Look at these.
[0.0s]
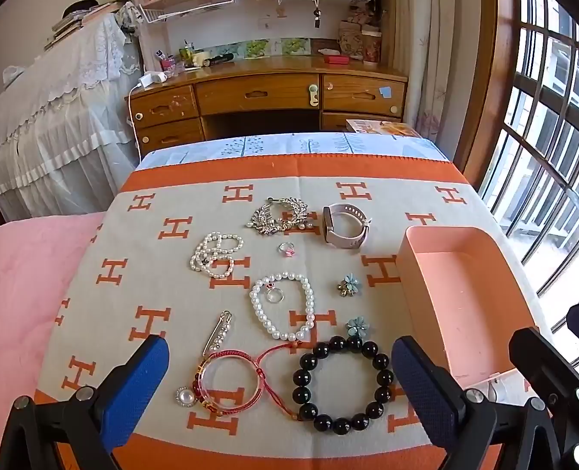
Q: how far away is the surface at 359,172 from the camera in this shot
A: approximately 425 mm
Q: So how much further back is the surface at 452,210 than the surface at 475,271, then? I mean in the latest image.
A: approximately 85 mm
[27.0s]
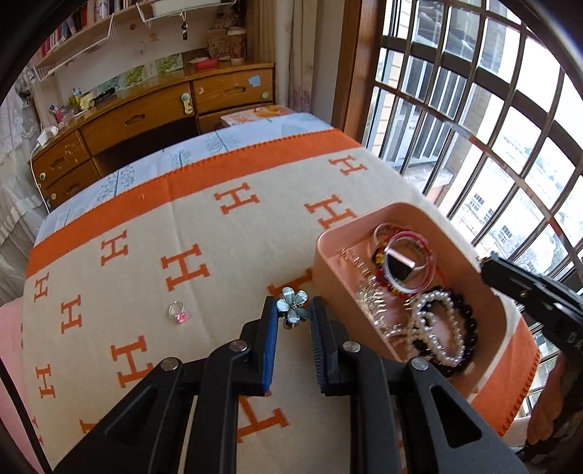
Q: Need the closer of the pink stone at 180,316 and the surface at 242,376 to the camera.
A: the surface at 242,376
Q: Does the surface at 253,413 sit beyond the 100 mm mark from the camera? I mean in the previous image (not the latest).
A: yes
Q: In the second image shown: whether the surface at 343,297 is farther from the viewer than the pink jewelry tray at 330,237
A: no
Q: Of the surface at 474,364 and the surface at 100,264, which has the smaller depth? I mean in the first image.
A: the surface at 474,364
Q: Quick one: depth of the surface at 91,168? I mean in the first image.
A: approximately 1028 mm
